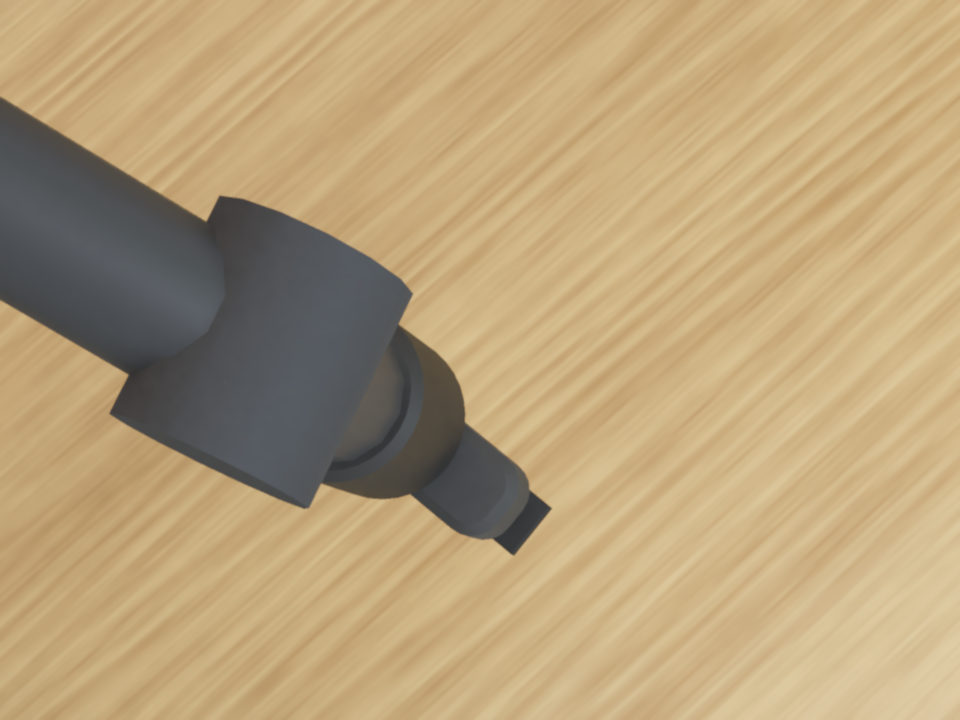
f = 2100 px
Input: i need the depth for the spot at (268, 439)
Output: 0.480 metres
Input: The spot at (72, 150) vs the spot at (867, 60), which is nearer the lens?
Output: The spot at (72, 150)
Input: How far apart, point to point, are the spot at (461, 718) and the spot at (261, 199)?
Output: 0.234 metres
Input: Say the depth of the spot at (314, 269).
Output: 0.484 metres
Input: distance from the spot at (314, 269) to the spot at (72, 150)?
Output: 0.062 metres
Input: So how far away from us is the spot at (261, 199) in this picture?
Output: 0.894 metres
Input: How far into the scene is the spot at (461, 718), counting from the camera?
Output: 0.857 metres
